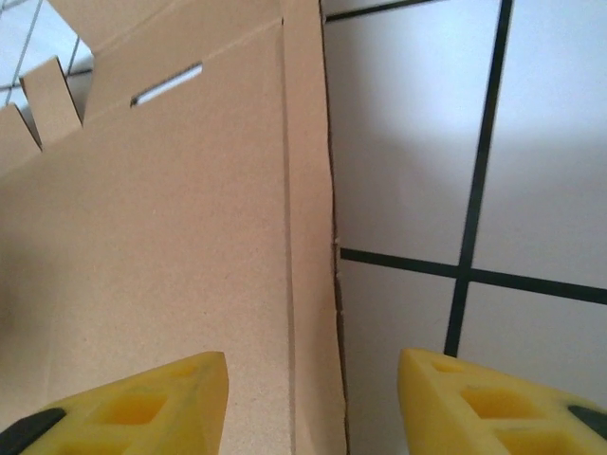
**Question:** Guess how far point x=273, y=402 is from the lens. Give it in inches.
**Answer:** roughly 5.3 in

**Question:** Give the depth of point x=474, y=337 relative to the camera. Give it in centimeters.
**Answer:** roughly 10.7 cm

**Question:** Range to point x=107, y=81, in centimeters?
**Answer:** roughly 25.0 cm

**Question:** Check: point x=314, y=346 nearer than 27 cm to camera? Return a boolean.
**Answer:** true

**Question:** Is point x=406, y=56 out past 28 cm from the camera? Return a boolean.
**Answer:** false

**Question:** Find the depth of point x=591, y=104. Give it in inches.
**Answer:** roughly 4.1 in

